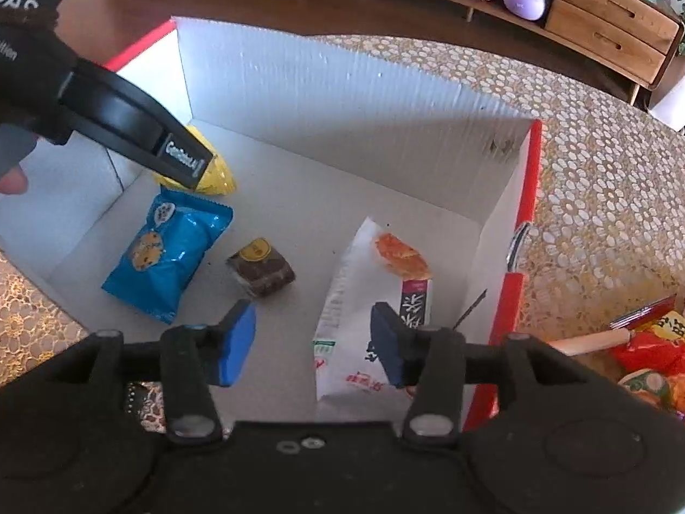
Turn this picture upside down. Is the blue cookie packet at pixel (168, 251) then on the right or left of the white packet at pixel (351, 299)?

Right

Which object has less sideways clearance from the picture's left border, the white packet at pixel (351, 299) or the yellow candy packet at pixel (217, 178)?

The yellow candy packet

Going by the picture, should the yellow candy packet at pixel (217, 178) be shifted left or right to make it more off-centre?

Left

